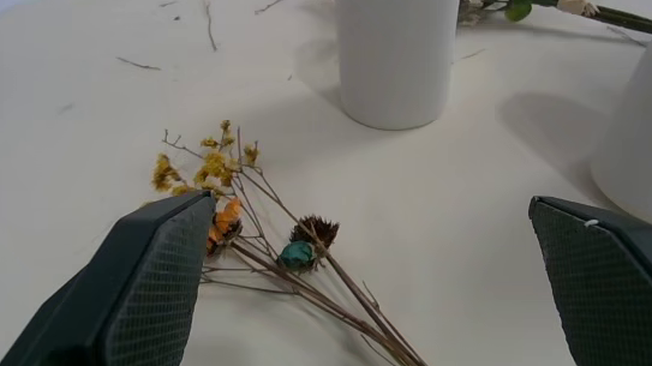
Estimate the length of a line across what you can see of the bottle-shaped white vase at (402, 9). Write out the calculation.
Real size ≈ 7.2 cm
Opposite edges: (336, 9), (456, 9)
Apparent size = 456 − 336 = 120 px
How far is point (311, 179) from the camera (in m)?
0.301
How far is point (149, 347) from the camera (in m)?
0.069
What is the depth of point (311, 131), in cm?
34.3
